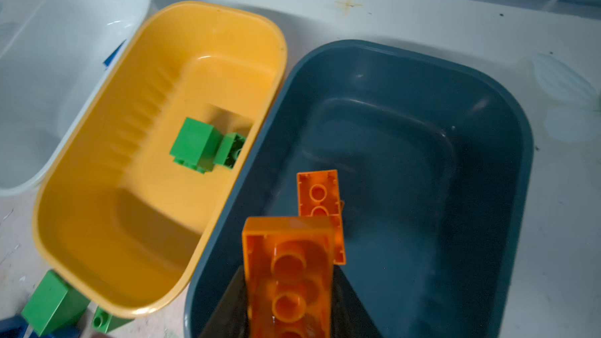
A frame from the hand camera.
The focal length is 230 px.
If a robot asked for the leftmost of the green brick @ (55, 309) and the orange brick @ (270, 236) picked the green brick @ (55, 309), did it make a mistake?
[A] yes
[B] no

B

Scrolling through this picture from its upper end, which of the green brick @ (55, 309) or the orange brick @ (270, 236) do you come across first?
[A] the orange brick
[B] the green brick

A

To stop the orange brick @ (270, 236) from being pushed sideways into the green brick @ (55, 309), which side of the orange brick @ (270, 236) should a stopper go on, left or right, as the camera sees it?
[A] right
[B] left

B

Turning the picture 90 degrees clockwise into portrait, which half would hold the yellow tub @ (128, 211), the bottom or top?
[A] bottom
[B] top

B

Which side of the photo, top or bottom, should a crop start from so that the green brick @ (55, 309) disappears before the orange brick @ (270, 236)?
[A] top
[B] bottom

B

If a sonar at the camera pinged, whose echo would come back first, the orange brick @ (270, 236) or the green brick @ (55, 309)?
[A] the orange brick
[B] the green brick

A

